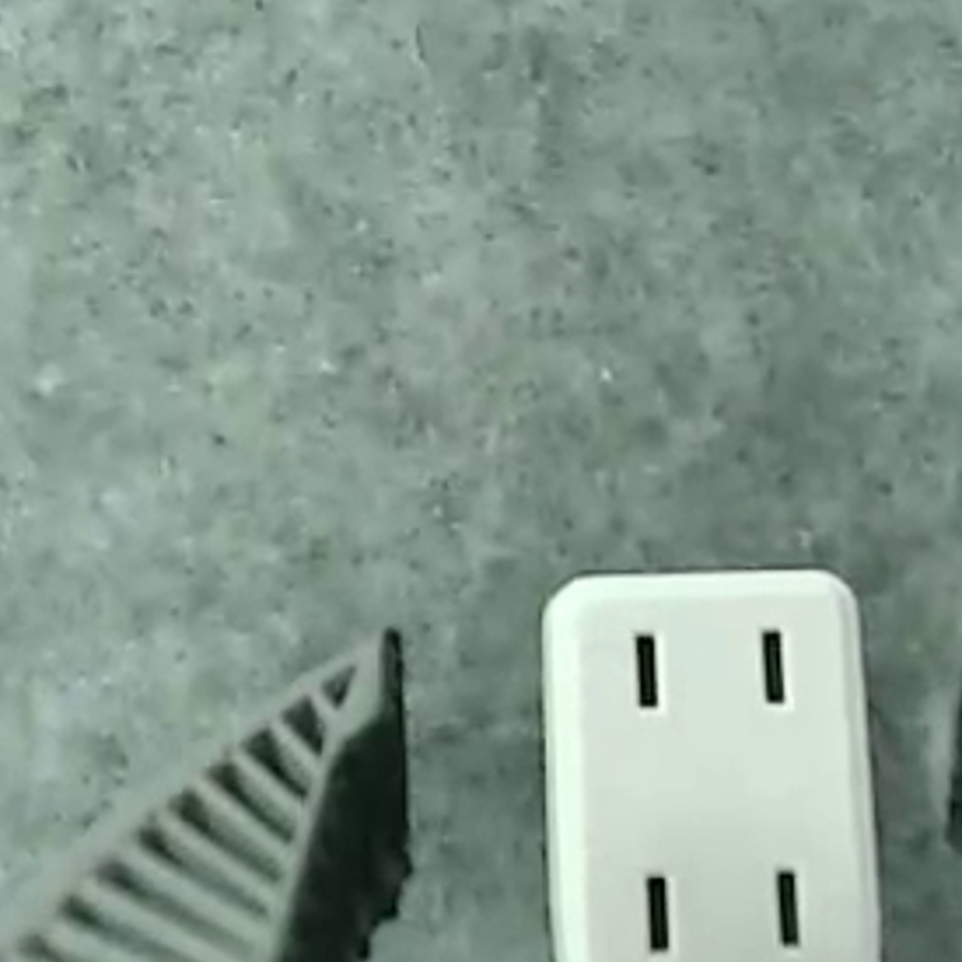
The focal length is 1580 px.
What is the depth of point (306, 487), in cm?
17.0
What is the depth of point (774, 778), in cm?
14.6
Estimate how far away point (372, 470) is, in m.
0.171
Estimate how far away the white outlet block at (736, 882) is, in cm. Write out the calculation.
Physical span: about 3.0 cm
Edges: (551, 889), (876, 878)
Span in the image = sqrt((876 - 551)^2 + (889 - 878)^2) = 325 px
Distance from the camera = focal length * physical span / span in the image = 1580 * 3.0 / 325 = 14.6 cm
